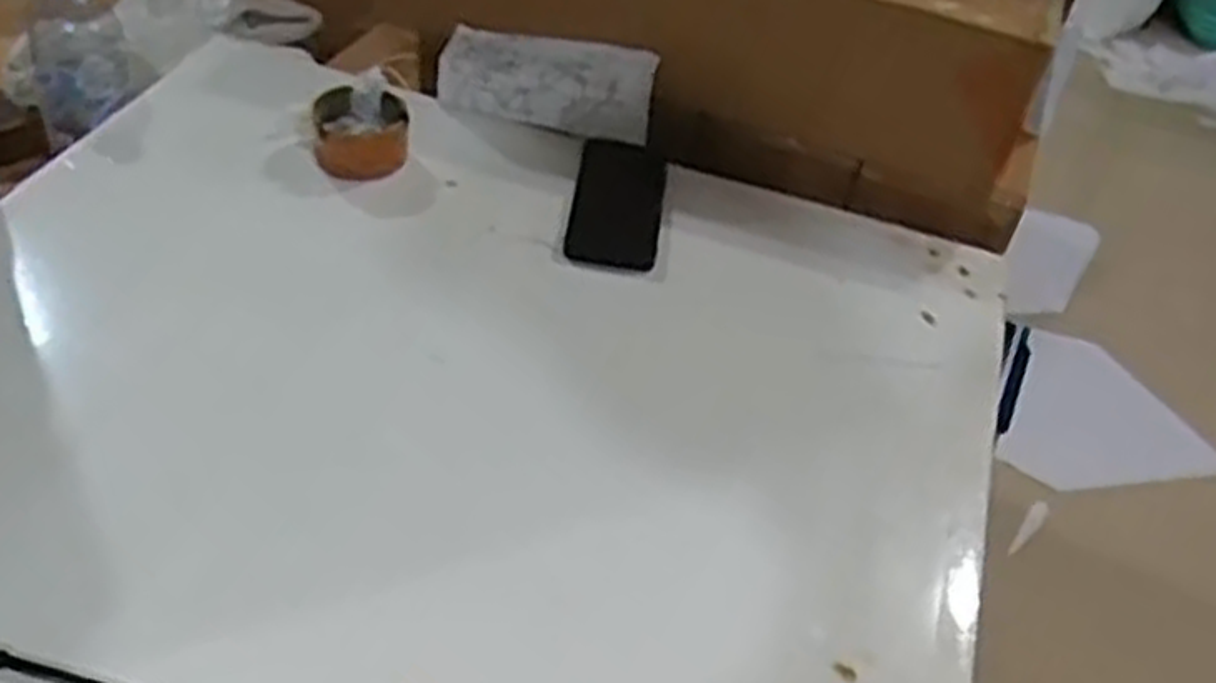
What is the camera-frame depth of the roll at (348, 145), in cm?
101.7
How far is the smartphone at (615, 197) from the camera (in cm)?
101.6
